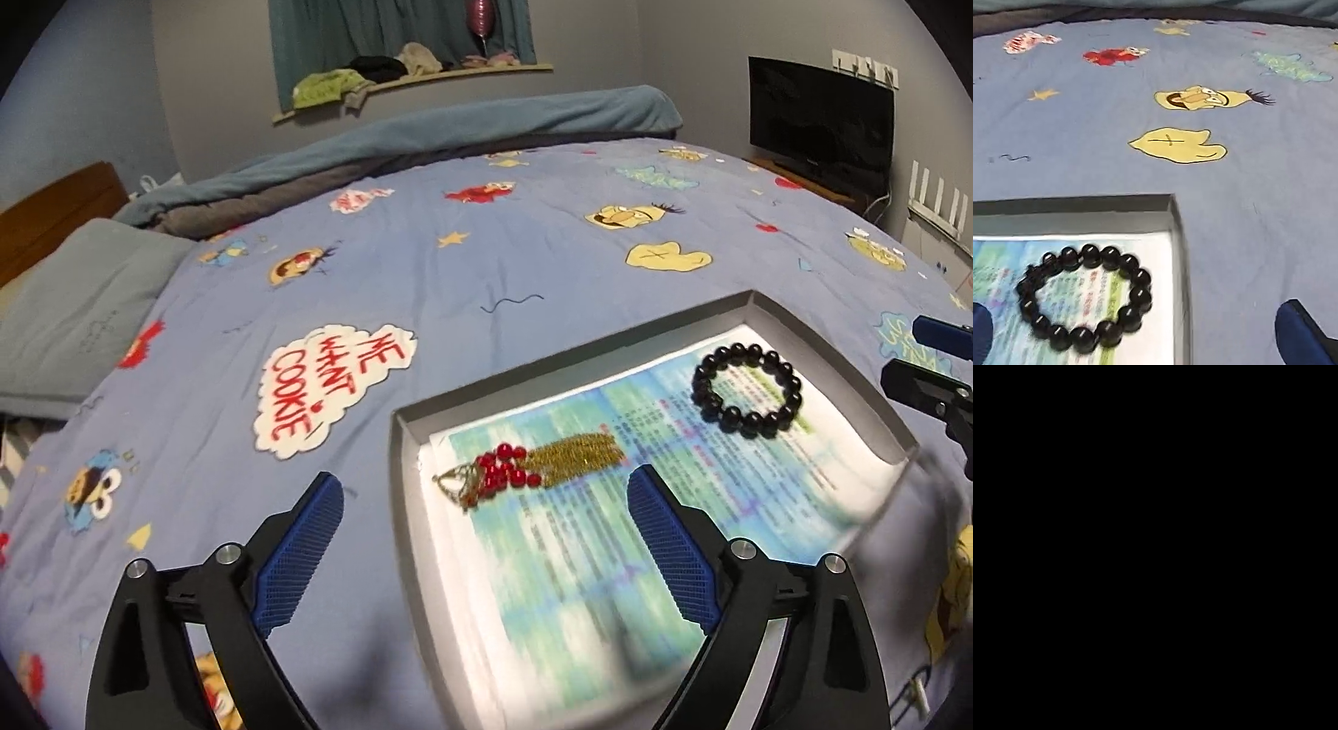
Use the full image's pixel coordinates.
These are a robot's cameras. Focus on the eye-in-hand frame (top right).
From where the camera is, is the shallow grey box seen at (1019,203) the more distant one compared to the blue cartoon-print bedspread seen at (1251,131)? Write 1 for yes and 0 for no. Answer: 0
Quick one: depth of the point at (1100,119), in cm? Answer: 43.9 cm
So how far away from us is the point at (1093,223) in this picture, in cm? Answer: 25.9 cm
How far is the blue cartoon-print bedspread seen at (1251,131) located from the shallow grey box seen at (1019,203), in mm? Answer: 267 mm
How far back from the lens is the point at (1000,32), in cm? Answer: 97.8 cm
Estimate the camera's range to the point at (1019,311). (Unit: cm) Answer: 20.9 cm
